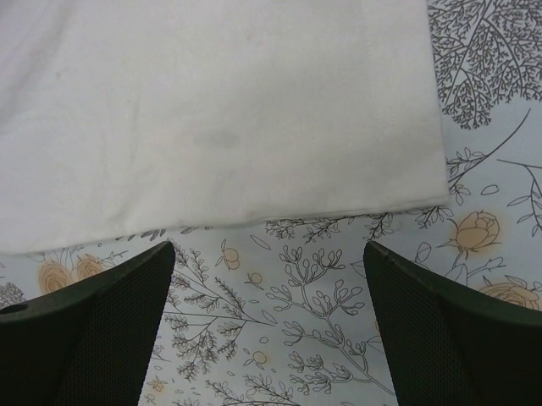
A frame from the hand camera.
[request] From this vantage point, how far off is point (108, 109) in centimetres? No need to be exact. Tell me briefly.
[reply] Point (108, 109) sits 20cm from the camera.
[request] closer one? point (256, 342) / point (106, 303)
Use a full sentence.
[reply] In the comparison between point (256, 342) and point (106, 303), the closer to the camera is point (106, 303).
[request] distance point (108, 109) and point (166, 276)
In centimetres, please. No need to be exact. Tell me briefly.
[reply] distance from point (108, 109) to point (166, 276) is roughly 12cm
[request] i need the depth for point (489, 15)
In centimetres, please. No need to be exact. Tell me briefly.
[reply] The photo places point (489, 15) at a depth of 13cm.
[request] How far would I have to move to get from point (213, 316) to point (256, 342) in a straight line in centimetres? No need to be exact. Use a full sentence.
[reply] The actual distance between point (213, 316) and point (256, 342) is close to 3cm.
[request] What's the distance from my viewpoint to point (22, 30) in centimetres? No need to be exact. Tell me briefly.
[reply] The camera is separated from point (22, 30) by 21cm.
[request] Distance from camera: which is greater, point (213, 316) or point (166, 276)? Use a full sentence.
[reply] When point (213, 316) and point (166, 276) are compared by camera distance, the farther is point (213, 316).
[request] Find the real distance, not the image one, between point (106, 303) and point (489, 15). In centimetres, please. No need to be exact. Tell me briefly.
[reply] Point (489, 15) lies at a distance from point (106, 303) of about 17cm.
